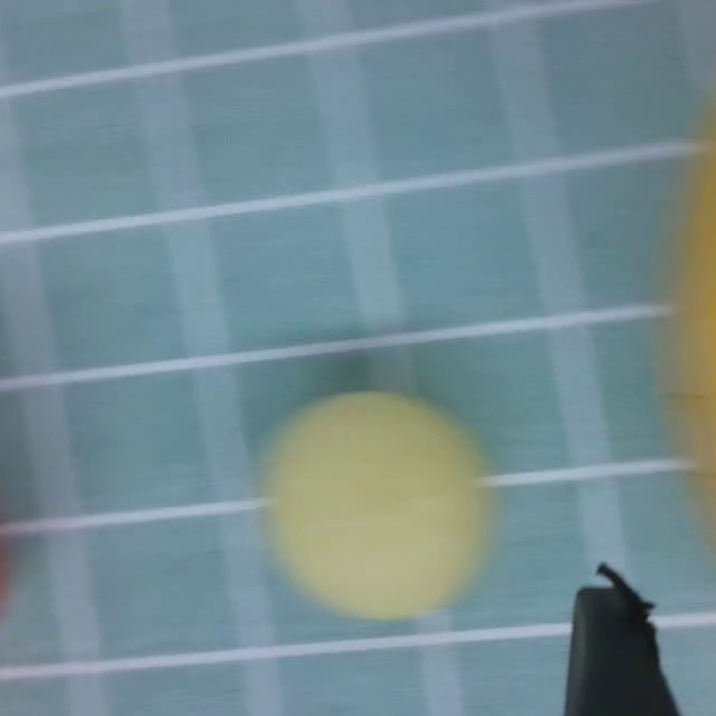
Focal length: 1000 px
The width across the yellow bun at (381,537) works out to five centimetres.
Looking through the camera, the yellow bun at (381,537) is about twenty-three centimetres away.
